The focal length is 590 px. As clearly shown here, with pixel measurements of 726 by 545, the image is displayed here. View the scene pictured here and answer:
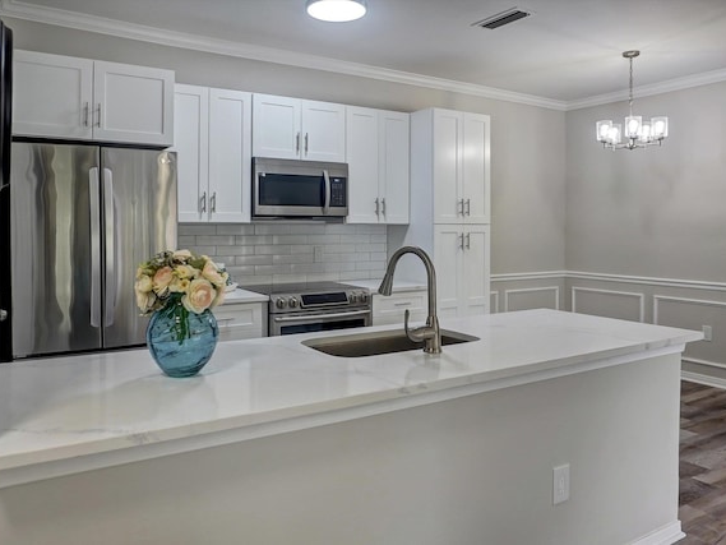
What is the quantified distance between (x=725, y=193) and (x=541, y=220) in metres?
1.60

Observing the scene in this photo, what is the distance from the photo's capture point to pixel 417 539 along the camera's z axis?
1.77 m

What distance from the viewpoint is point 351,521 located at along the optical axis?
1.64 meters

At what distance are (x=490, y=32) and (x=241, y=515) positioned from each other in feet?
11.2

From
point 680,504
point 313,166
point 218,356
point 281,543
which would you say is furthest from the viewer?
point 313,166

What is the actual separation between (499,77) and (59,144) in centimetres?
350

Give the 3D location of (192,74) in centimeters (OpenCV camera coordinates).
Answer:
(-115, -133, 397)

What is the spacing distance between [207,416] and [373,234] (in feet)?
12.1

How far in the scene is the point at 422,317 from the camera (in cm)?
449

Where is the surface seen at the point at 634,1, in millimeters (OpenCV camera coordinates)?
(1526, -1520, 3346)

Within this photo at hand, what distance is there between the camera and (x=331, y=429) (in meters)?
1.58

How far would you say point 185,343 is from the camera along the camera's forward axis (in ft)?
5.08

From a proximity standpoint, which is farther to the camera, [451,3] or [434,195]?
[434,195]

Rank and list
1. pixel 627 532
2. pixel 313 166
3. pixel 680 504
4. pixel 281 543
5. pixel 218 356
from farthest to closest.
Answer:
pixel 313 166 → pixel 680 504 → pixel 627 532 → pixel 218 356 → pixel 281 543

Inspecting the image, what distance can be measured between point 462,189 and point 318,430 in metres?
3.45

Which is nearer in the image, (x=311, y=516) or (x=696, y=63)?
(x=311, y=516)

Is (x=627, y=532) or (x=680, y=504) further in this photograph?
(x=680, y=504)

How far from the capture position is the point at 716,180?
190 inches

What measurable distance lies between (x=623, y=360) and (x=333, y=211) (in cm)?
246

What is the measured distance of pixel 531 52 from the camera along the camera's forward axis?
14.1 ft

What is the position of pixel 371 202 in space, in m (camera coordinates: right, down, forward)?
(0.07, -0.53, 4.50)

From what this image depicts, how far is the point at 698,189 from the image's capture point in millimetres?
4968

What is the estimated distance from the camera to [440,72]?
191 inches
